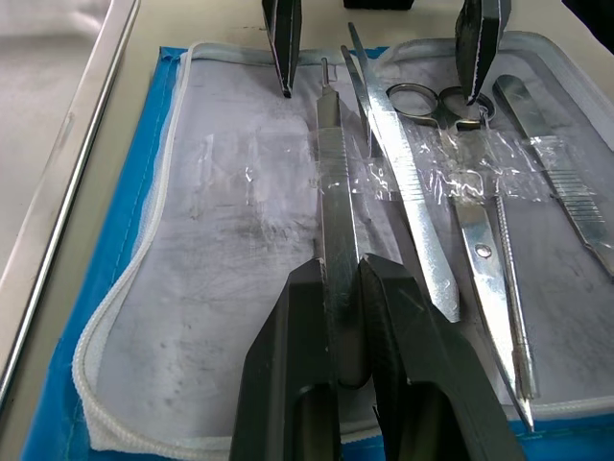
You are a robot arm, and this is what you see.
How much more remote from the camera is the point at (539, 55) than the point at (215, 151)?
~3.4 centimetres
which is deeper the point at (388, 255) or the point at (520, 43)
the point at (520, 43)
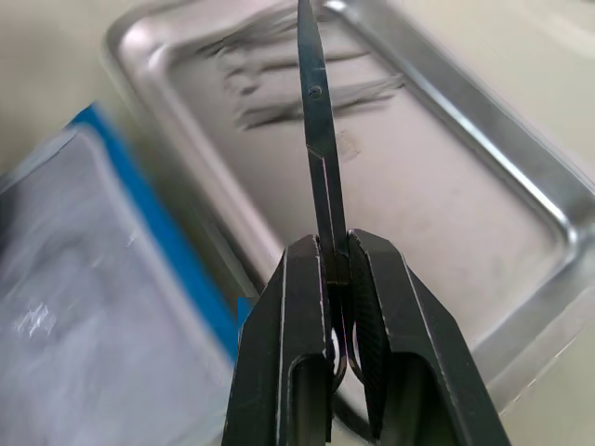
How much more remote from the camera is the point at (402, 110) than the point at (152, 300)?
~8.3 centimetres
which is deeper the point at (188, 62) or the point at (59, 143)
the point at (188, 62)
